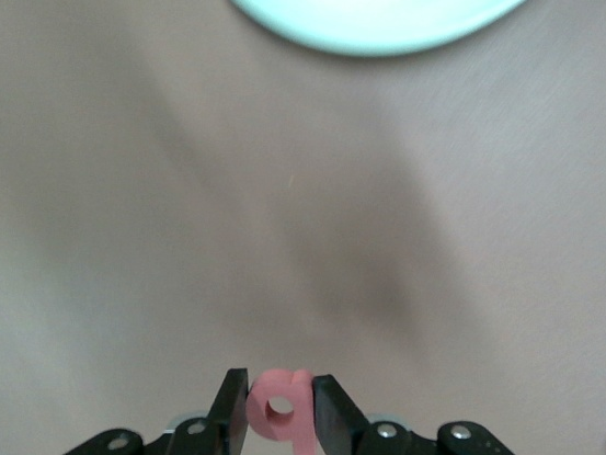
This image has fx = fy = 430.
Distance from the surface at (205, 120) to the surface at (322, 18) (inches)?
About 3.3 inches apart.
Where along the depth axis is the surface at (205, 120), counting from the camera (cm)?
Estimated at 23.5 centimeters.
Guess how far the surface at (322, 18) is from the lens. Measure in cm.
19.4 centimeters from the camera.
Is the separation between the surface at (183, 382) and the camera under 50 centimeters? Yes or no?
Yes.
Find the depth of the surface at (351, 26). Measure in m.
About 0.191 meters from the camera.
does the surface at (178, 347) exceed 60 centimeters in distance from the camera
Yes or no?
No.
